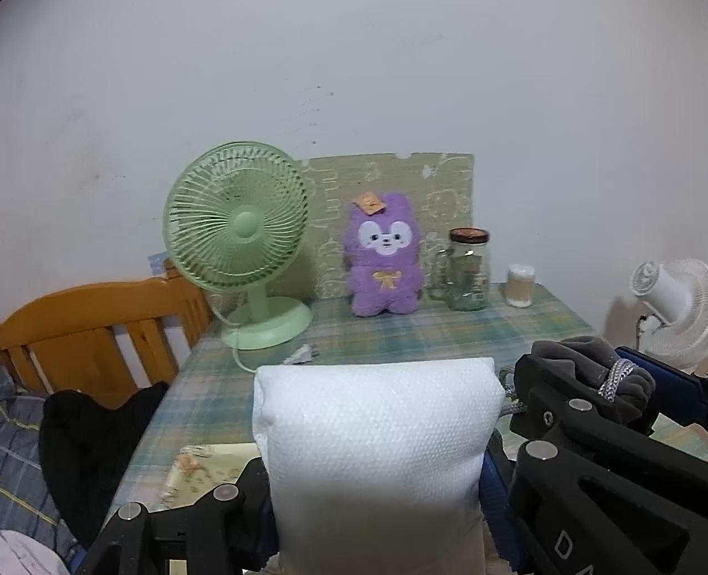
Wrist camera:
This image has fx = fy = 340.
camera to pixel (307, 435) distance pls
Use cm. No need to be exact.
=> 7 cm.
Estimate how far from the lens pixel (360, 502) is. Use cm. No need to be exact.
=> 7 cm.
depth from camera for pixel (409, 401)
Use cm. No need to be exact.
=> 8 cm.
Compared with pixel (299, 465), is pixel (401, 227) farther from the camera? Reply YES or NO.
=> YES.
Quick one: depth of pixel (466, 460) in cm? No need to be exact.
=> 8 cm.
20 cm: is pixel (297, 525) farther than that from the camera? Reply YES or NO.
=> NO.
